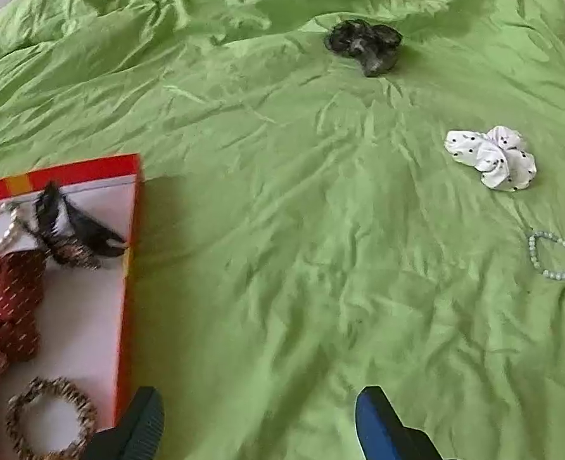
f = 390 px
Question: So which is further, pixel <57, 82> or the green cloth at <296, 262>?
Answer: pixel <57, 82>

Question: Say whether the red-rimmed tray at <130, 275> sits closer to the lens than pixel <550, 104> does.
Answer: yep

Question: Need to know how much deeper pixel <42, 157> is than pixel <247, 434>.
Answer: 186 mm

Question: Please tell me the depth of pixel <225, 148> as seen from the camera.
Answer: 356 mm

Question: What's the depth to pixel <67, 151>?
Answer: 364 mm

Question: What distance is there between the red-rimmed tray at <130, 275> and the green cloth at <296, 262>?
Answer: 112 mm

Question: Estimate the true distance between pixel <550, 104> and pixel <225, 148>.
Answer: 453 mm

